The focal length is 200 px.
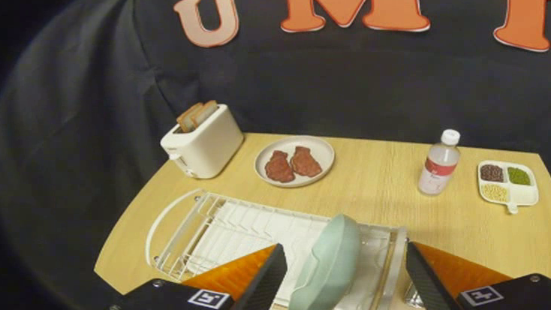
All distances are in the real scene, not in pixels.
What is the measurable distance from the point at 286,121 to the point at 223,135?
0.655 feet

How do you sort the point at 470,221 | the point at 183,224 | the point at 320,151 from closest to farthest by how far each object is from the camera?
the point at 470,221 → the point at 183,224 → the point at 320,151

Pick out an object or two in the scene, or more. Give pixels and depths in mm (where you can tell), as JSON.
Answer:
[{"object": "white wire dish rack", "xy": [212, 236]}, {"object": "pale green plate", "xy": [328, 270]}, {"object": "white toaster", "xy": [203, 141], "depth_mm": 518}, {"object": "small water bottle", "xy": [439, 163]}, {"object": "wooden table", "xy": [377, 184], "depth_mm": 420}]

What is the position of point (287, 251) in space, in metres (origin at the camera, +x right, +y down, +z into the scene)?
(0.014, 0.186, 0.370)

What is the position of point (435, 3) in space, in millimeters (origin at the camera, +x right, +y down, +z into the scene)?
(277, -302, 230)

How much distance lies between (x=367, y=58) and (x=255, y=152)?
1.289 ft

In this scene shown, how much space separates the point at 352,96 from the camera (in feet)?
1.566

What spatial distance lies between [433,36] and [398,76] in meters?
0.129

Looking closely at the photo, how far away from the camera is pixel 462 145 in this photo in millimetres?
397

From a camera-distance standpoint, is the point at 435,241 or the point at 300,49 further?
the point at 300,49

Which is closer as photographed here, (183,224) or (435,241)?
(435,241)

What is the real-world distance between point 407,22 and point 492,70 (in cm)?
23.3

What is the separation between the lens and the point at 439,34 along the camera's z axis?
26.8 cm

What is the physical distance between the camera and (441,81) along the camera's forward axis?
33.2 cm

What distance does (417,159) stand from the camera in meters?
0.424

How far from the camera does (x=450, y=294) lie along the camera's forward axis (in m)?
0.054

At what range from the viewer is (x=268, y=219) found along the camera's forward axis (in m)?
0.435

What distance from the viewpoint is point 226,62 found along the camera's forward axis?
58.3cm
